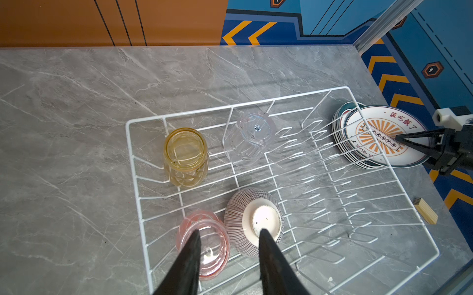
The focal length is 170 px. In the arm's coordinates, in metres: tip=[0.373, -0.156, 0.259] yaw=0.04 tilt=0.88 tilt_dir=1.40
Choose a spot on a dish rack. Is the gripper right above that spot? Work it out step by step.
Dish rack: pixel (357, 244)
Going straight down, the gripper lands at: (197, 224)
Error right in the picture: about 0.361 m
Error up in the picture: about -0.045 m
Picture right, in the arm's axes = (cos(yaw), sin(yaw)) = (cos(0.04), sin(0.04)) = (0.999, 0.040)
Picture up, in the arm's axes = (-sin(yaw), cos(yaw)) = (-0.040, 0.999)
Move = error right * picture right + error up * picture up = 0.361 * (0.999, 0.040) + (-0.045) * (-0.040, 0.999) = (0.362, -0.031) m
Goal = tip + move = (0.373, -0.156) + (0.362, -0.031) = (0.735, -0.187) m
Length of the move = sqrt(0.362^2 + (-0.031)^2) = 0.363 m
Lined up (within 0.02 m)? 0.363 >= 0.02, so no
